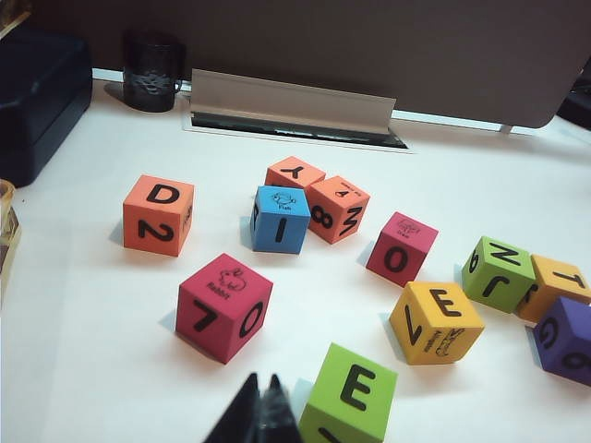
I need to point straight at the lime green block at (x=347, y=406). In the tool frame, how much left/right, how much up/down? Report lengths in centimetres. To line the gripper up with the lime green block at (x=347, y=406) in its own frame, it should move 3.5 cm to the right and 14.2 cm down.
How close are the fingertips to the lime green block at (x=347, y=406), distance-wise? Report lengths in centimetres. Around 18.0 cm to the lime green block at (x=347, y=406).
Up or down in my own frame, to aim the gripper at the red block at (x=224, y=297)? In the tool frame, the vertical direction toward the red block at (x=224, y=297) is down.
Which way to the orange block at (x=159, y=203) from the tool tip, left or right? For the orange block at (x=159, y=203), it's left.
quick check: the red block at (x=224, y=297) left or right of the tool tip Left, that's it.
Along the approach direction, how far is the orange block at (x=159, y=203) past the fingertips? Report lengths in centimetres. Something like 26.9 cm.
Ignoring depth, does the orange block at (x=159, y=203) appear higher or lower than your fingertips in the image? The orange block at (x=159, y=203) is higher in the image.
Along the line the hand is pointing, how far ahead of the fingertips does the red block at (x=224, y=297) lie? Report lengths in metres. About 0.174 m along the axis.
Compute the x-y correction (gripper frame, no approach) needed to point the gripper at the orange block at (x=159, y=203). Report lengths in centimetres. The alignment correction needed for the orange block at (x=159, y=203) in the gripper's own frame is 12.2 cm to the left and 8.7 cm down.
